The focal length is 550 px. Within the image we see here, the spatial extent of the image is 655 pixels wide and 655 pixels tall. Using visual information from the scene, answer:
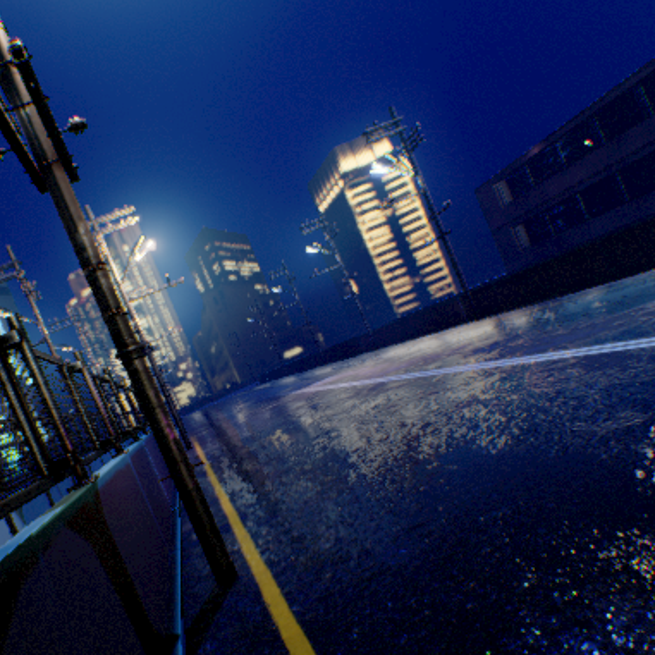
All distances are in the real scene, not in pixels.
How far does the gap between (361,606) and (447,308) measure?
24812 millimetres

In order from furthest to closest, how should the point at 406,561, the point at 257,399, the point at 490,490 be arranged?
the point at 257,399 → the point at 490,490 → the point at 406,561

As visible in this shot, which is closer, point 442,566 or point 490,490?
point 442,566

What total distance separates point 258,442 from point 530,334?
6.87m

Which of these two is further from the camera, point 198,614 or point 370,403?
point 370,403

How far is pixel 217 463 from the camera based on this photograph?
41.9 feet

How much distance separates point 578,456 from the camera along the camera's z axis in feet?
15.1

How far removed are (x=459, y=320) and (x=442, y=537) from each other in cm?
2355

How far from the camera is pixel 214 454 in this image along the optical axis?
48.8 ft

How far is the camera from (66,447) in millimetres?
3569

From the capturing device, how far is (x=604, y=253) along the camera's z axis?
18.3 metres

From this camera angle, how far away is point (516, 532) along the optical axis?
3.65 m

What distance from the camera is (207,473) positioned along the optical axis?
11.7 meters

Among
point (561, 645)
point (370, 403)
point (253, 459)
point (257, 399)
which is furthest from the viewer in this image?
point (257, 399)

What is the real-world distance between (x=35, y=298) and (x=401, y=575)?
824 inches

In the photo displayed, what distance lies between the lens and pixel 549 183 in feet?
111

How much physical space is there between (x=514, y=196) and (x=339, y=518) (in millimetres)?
35666

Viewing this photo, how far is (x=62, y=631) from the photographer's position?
6.20 feet

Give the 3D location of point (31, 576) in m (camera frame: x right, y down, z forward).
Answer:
(-1.11, 0.94, 1.83)

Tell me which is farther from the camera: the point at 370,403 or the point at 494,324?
the point at 494,324

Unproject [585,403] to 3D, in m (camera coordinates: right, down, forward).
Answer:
(2.62, 0.84, 6.08)

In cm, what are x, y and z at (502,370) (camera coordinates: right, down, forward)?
(297, 83, 1005)

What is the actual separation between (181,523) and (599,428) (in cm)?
552
